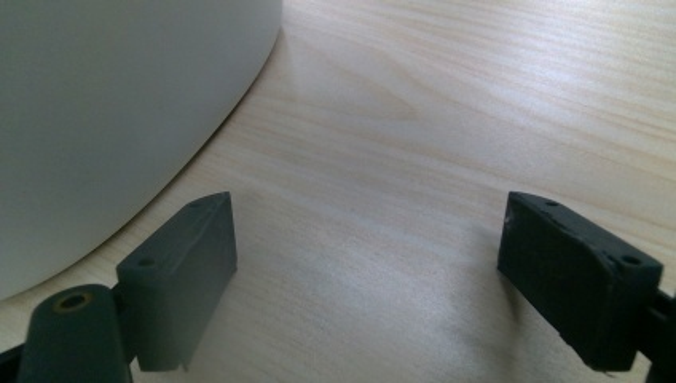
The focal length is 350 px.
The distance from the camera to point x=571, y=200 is 115 millimeters.
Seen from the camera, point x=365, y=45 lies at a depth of 151 millimeters.
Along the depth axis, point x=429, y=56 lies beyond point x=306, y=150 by 23 millimeters.
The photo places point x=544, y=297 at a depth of 76 millimeters.
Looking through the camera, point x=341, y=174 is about 120 millimeters away.
